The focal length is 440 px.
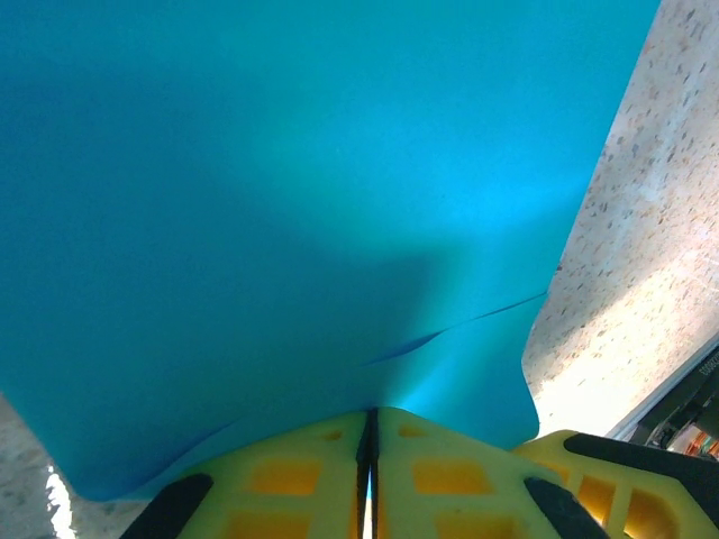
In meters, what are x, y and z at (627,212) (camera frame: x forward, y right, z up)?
(0.119, 0.073, 0.015)

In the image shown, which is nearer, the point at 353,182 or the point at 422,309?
the point at 353,182

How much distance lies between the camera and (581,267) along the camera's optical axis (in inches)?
4.69

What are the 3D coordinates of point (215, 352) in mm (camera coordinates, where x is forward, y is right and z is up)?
(60, -20, -11)

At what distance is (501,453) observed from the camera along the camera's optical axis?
6.9cm

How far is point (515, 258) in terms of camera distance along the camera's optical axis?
94mm

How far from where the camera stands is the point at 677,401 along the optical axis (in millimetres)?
325

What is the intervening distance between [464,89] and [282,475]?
65mm

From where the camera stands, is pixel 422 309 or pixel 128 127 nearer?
pixel 128 127

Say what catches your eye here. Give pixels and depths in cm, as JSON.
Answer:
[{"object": "paper", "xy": [282, 225], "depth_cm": 5.7}]

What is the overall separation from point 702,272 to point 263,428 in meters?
0.221

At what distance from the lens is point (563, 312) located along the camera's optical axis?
12.7 centimetres

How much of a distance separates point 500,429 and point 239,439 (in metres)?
0.082

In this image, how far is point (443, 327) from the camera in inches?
3.57

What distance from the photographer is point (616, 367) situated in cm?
19.6

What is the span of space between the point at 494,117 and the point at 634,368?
204 millimetres

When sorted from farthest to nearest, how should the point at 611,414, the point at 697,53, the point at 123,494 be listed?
1. the point at 611,414
2. the point at 697,53
3. the point at 123,494

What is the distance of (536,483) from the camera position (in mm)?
61
